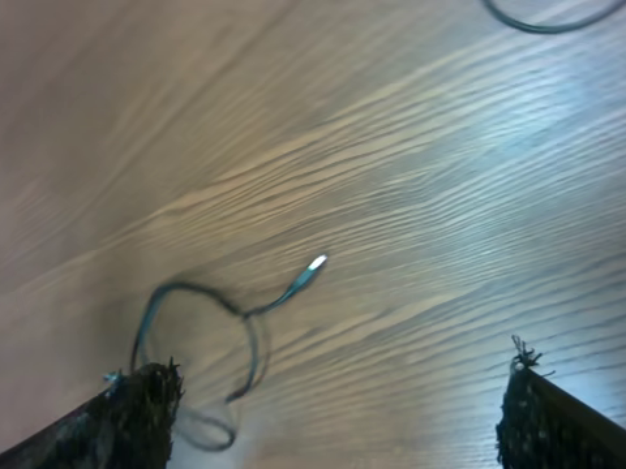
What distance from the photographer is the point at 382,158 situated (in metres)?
0.324

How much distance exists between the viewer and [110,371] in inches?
22.19

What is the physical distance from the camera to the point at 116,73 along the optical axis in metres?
0.469

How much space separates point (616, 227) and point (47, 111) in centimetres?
61.5

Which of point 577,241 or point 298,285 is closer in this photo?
point 577,241

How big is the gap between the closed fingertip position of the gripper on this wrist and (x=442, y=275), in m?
0.236

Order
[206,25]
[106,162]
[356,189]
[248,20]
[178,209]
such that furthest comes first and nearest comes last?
[106,162], [178,209], [206,25], [248,20], [356,189]

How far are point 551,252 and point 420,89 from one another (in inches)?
5.71

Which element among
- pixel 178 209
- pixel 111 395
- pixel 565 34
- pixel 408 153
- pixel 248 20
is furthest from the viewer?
pixel 178 209

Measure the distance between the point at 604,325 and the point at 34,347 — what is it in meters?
0.730

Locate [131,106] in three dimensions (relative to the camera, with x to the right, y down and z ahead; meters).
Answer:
(-0.193, -0.137, 0.464)

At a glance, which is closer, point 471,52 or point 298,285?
point 471,52

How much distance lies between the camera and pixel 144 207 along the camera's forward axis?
18.84 inches

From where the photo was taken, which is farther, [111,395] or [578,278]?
[578,278]

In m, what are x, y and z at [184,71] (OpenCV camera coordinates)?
(-0.123, -0.158, 0.417)

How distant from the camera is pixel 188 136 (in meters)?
0.427

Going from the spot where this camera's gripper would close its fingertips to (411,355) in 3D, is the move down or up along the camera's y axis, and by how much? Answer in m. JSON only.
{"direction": "down", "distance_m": 0.063}

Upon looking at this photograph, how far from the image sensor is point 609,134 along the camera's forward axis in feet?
0.798

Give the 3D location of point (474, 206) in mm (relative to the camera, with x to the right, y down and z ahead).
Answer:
(114, -20, 293)

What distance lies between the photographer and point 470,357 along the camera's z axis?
0.311 meters

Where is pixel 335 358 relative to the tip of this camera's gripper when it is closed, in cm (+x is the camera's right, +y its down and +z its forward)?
(1.4, 7.6, 28.1)

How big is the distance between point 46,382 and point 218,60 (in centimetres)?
55.6

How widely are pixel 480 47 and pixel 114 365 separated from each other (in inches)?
21.51

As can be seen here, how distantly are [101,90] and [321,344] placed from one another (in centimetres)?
37.1

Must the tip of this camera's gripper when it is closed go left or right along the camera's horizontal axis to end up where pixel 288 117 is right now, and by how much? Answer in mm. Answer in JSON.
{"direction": "left", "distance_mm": 27}

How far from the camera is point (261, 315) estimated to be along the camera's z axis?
16.28 inches

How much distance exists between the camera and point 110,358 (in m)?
0.559
